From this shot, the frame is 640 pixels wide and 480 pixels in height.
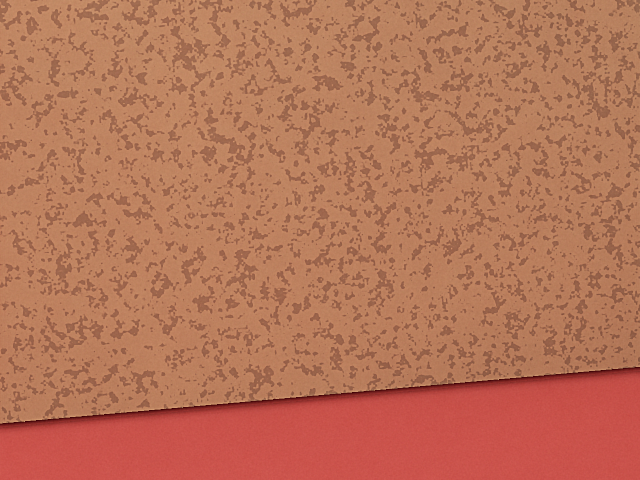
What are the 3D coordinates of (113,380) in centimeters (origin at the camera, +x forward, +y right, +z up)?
(27.9, -4.2, -2.8)

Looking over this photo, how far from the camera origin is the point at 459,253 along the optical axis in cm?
28.4

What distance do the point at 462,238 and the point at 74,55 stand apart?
0.284 ft

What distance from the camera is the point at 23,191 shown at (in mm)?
273

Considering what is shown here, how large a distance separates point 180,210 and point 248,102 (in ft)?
0.08

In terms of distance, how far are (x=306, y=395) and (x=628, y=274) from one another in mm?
72

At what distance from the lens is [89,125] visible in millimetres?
273

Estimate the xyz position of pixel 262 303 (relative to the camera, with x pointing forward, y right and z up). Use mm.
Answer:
(280, -12, -13)

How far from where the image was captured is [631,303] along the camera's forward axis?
288mm

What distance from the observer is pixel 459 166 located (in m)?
0.28

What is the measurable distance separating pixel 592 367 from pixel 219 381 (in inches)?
3.07

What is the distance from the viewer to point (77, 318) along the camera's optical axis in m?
0.28

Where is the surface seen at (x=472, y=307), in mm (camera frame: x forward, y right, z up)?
(285, 32, -14)

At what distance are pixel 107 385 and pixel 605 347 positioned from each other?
104 millimetres

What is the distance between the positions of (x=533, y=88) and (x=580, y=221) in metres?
0.03

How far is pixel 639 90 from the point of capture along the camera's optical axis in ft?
0.93

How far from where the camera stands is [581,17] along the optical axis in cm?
28.1

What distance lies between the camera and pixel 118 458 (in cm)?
24.9
